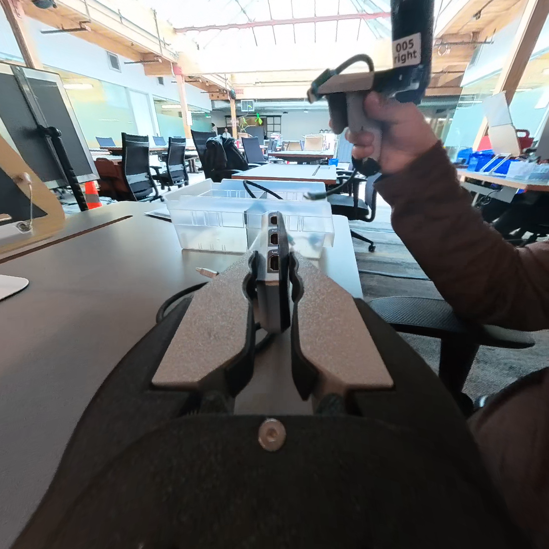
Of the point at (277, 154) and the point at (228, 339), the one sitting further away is the point at (277, 154).
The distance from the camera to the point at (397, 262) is 212 cm.
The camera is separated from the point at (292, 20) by 462 cm.
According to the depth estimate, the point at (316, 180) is 152 cm from the camera.
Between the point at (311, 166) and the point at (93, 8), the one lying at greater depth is the point at (93, 8).
